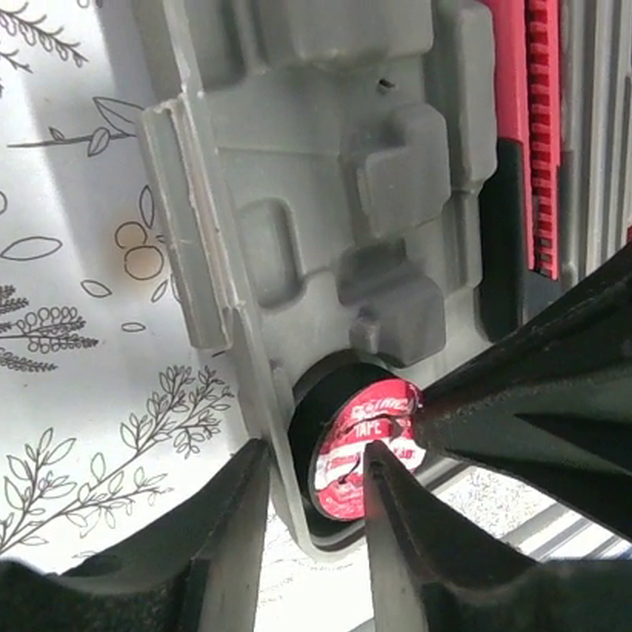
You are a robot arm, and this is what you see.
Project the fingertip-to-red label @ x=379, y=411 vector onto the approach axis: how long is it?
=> Around 16 millimetres to go.
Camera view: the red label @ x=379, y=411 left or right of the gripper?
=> right
